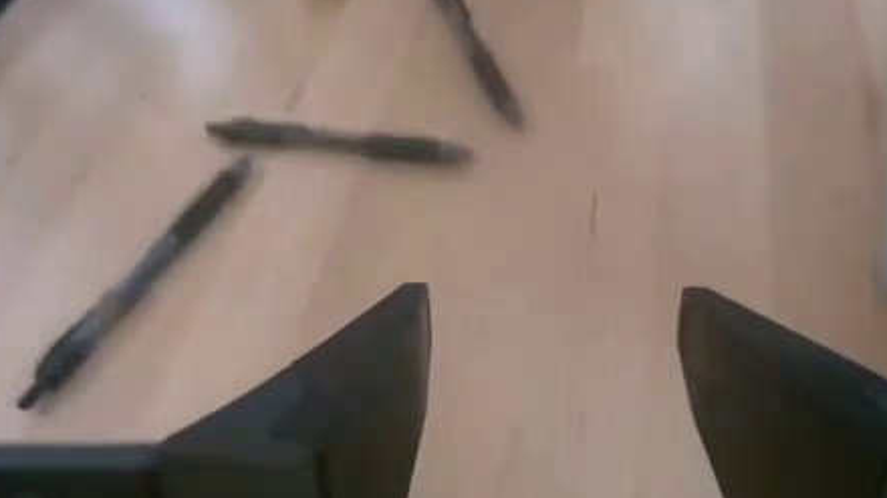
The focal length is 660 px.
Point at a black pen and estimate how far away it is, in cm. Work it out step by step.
Location: (75, 345)
Edges: (19, 406), (247, 158)
Apparent span = √((247 − 19)² + (406 − 158)²) = 337 px
Real span ≈ 13.9 cm
Depth = focal length × real span / apparent span = 660 × 13.9 / 337 = 27.2 cm
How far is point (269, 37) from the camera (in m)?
0.38
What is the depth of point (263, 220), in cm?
30.2
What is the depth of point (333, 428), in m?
0.06
